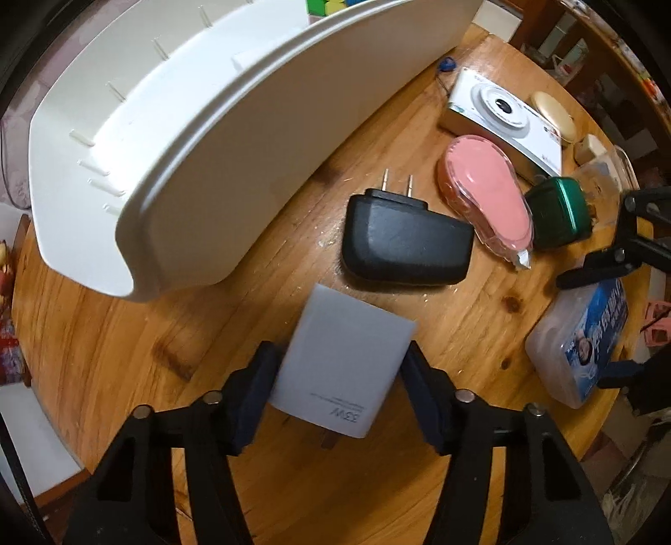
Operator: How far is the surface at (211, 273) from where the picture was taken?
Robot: It's 9.5 cm away.
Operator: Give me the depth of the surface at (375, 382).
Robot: I'd estimate 9.2 cm.
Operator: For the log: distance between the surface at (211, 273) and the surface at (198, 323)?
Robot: Approximately 4.3 cm.
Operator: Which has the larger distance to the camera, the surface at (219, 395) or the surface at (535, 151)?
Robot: The surface at (535, 151) lies farther out.
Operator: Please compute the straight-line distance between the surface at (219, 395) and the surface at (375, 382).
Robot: Looks like 5.7 cm.
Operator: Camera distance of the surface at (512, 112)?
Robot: Close to 10.4 cm.
